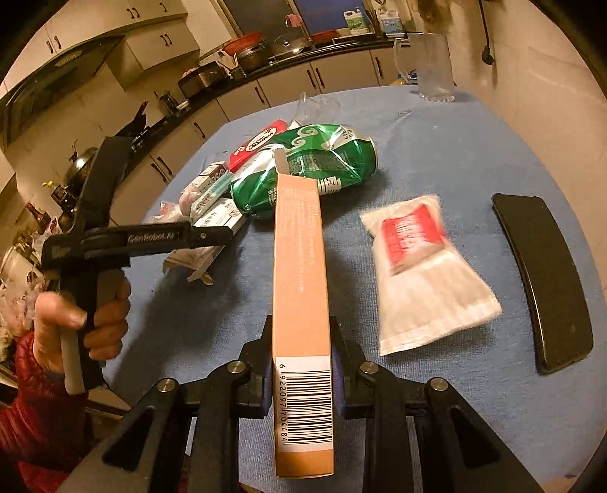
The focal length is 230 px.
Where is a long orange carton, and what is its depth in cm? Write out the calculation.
Location: (300, 314)
Opposite edges: (272, 314), (328, 312)
Apparent span = sqrt((328 - 272)^2 + (314 - 312)^2) = 56 px
Real span ≈ 2.4 cm
Distance = focal length * real span / apparent span = 230 * 2.4 / 56 = 9.9 cm
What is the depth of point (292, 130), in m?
0.230
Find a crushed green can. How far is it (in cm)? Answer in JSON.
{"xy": [334, 154], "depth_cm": 21.0}
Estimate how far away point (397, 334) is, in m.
0.121
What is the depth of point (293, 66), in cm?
105.2
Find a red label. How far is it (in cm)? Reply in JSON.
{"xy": [249, 148], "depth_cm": 32.0}
